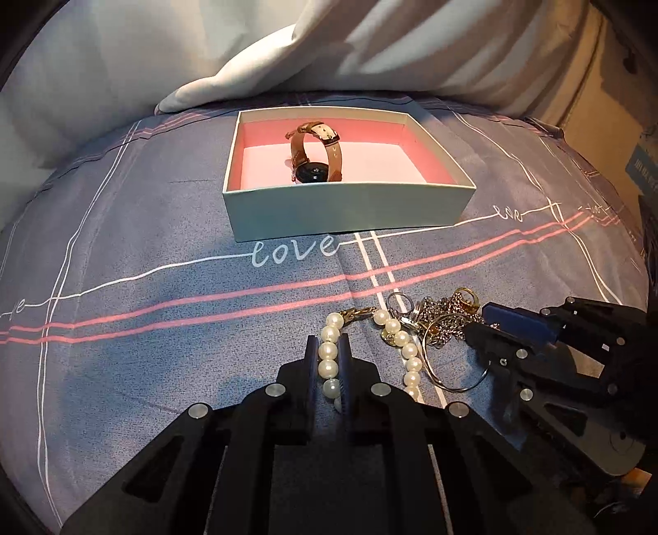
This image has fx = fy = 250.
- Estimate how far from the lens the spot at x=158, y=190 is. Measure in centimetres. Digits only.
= 20.6
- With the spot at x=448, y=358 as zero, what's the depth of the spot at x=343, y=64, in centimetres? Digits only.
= 12.8
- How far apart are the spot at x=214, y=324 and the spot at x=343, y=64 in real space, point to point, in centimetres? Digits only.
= 37.3
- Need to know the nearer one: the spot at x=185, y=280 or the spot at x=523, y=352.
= spot at x=523, y=352
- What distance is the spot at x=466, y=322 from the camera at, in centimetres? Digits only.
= 15.8
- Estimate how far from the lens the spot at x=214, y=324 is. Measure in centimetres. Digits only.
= 14.1
